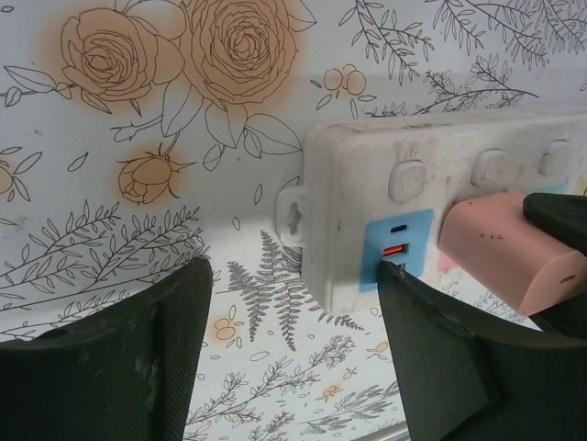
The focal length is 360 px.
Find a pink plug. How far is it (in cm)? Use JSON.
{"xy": [530, 270], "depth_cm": 12.0}
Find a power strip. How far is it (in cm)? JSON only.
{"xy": [378, 174], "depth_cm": 12.8}
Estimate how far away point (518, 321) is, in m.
0.28
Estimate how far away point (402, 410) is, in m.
0.27
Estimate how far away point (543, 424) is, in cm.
5.3
